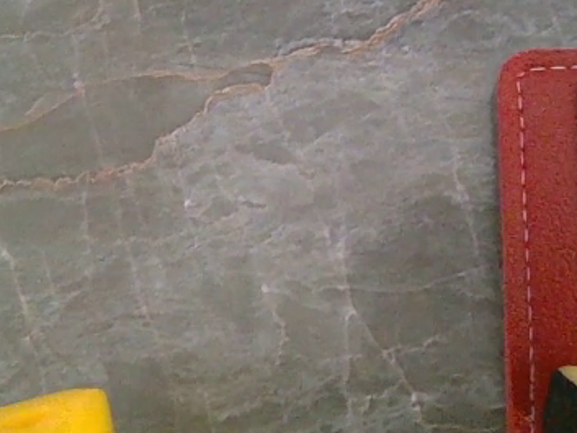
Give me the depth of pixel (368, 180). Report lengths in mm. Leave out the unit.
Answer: 108
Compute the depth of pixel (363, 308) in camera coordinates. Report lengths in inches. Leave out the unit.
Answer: 4.2
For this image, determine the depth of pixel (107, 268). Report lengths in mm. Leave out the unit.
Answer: 117
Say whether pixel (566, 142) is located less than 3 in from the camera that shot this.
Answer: No
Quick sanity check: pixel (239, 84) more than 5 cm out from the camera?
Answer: Yes
